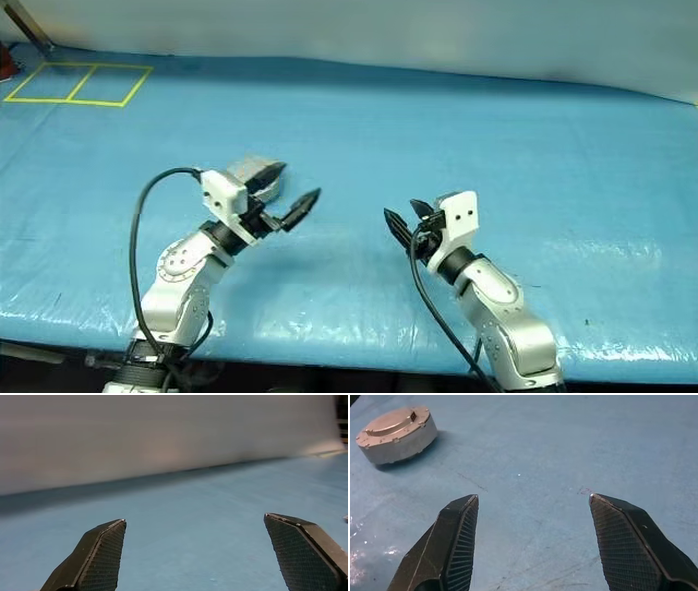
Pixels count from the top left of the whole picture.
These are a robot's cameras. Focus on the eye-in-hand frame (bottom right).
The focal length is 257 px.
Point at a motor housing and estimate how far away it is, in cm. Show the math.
Position in the image: (397, 435)
Edge pixels: (361, 450), (433, 420)
Apparent span = √((433 − 361)² + (450 − 420)²) = 78 px
True span ≈ 9.2 cm
Depth = focal length × true span ÷ apparent span = 257 × 9.2 ÷ 78 = 30.3 cm
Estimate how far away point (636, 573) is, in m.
0.069
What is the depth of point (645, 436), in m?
0.262
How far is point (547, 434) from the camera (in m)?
0.301
